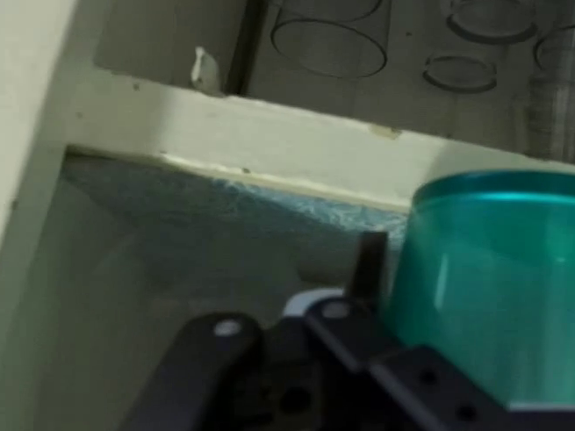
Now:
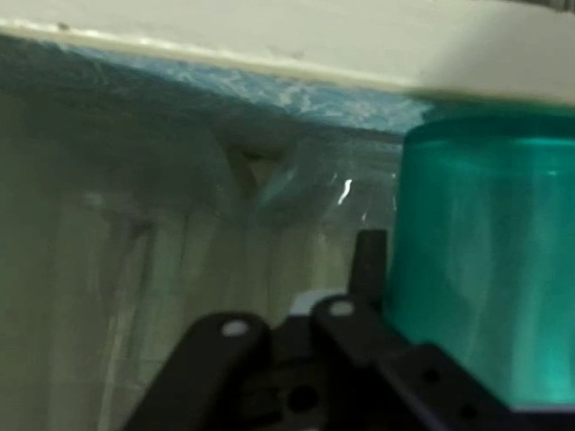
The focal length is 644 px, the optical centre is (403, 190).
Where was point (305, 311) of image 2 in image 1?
on the gripper
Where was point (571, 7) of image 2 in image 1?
[569, 154]
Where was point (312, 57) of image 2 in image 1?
hidden
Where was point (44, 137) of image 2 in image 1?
[143, 251]
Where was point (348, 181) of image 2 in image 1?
hidden
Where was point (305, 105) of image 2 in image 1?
[392, 234]
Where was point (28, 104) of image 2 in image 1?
[133, 222]
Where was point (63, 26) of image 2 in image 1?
[246, 170]
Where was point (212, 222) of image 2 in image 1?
hidden
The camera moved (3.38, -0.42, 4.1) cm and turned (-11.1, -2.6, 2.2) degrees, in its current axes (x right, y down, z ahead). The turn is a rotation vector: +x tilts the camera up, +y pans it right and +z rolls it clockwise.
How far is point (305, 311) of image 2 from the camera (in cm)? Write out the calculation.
Same point in image 1: it moves with the camera, so can't triangulate
Depth: about 13.0 cm
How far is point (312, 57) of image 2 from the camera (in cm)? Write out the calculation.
Same point in image 1: hidden, so can't triangulate
Depth: about 13.7 cm
